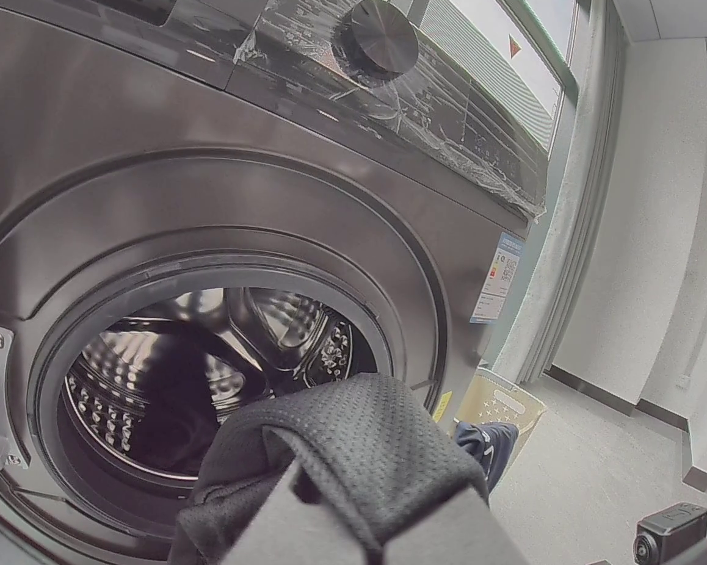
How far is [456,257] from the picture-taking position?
305 mm

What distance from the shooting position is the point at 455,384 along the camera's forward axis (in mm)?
389

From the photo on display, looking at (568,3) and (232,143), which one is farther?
(568,3)

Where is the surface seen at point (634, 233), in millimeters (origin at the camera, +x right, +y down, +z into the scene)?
(2005, -256, 1765)

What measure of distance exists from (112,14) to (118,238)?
0.423ft

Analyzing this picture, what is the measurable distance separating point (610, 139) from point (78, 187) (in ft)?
8.89

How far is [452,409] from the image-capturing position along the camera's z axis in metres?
0.41

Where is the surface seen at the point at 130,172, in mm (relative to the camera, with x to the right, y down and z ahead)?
(-129, -57, 152)

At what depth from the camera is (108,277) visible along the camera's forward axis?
168mm

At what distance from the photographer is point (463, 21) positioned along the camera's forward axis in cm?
106.2

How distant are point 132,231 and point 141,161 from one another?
0.04 metres

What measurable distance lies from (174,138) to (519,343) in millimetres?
2007

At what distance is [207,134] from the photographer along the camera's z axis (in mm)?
162

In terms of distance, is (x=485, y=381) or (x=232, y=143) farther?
(x=485, y=381)

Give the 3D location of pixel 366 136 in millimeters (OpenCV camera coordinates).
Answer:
(8, -102, 207)

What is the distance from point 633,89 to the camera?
165.6 centimetres

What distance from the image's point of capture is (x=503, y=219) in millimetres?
324

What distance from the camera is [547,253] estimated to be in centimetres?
169.6

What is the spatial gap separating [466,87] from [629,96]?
2831 millimetres

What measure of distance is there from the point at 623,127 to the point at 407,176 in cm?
276.9

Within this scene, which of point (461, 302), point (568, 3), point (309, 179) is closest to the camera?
point (309, 179)

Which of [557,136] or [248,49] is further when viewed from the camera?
[557,136]

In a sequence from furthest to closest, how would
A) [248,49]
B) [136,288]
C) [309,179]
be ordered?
[309,179] → [136,288] → [248,49]
